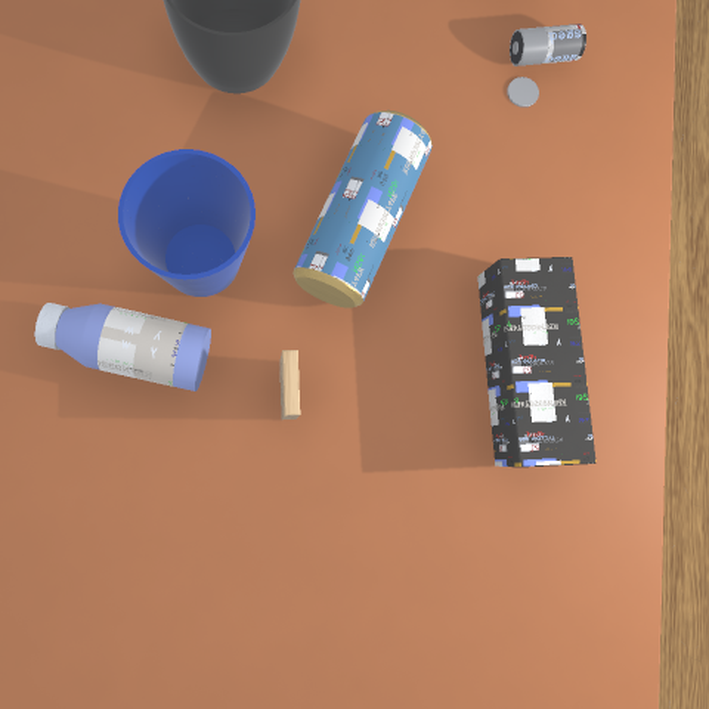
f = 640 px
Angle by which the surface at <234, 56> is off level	87°
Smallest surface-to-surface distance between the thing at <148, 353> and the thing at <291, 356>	5.1 centimetres
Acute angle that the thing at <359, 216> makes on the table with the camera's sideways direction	66°
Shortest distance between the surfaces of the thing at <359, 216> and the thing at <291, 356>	4.9 centimetres
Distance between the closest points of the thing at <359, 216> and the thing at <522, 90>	9.3 centimetres
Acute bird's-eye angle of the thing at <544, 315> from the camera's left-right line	87°
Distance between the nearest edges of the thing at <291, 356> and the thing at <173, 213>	5.9 centimetres
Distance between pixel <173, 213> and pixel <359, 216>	12.9 centimetres
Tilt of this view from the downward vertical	12°
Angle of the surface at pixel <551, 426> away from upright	90°
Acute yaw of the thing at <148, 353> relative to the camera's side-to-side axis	12°
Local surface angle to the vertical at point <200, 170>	8°
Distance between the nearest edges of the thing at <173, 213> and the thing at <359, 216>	3.6 centimetres
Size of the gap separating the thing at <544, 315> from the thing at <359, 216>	7.2 centimetres
